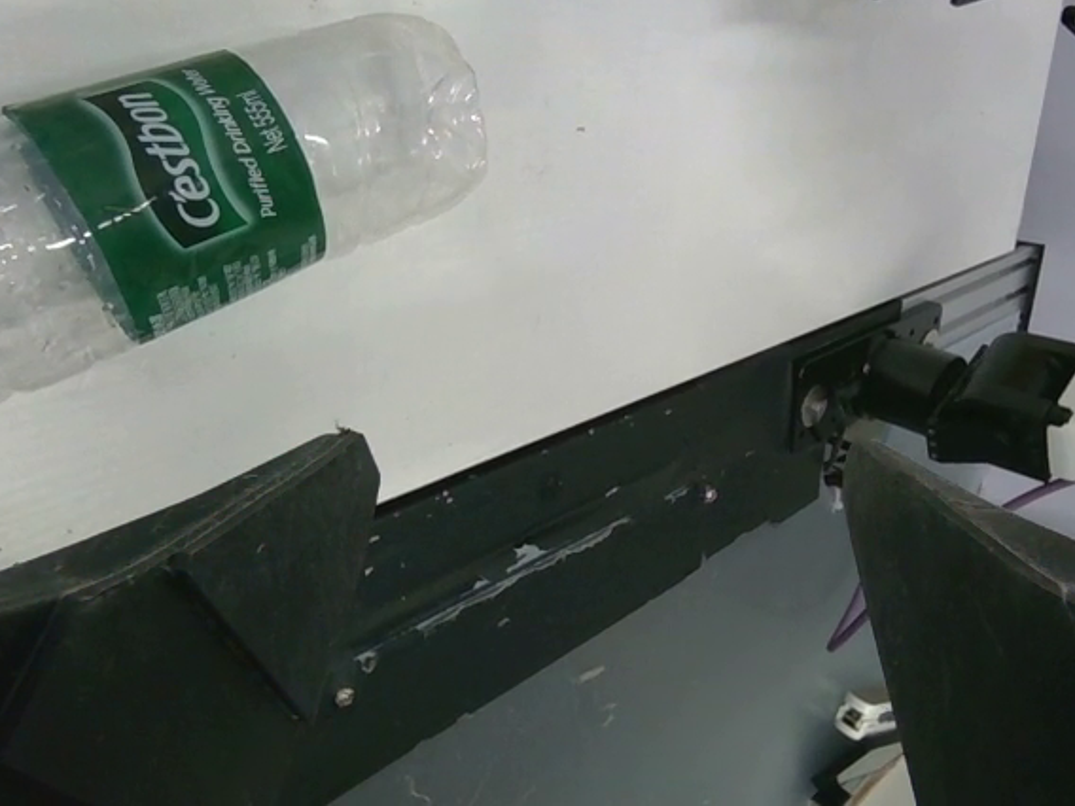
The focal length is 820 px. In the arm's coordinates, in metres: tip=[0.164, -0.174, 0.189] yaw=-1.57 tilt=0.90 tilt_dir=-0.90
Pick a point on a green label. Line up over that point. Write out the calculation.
Green label: at (167, 144)
Spot straight below the gripper: (286, 289)
Gap right in the picture ≈ -0.028 m
Gap up in the picture ≈ 0.046 m
Picture right, in the arm's axes = (cos(yaw), sin(yaw)) = (cos(-1.57), sin(-1.57)) = (0.001, -1.000)
Picture up, in the arm's axes = (-sin(yaw), cos(yaw)) = (1.000, 0.001)
Move = gap right · picture right + gap up · picture up = -0.028 · (0.001, -1.000) + 0.046 · (1.000, 0.001) = (0.046, 0.028) m
Target = tip + move = (0.164, -0.174) + (0.046, 0.028) = (0.210, -0.146) m
Distance to move = √(0.046² + 0.028²) = 0.054 m
Lined up already (within 0.02 m)? 0.054 ≥ 0.02, so no
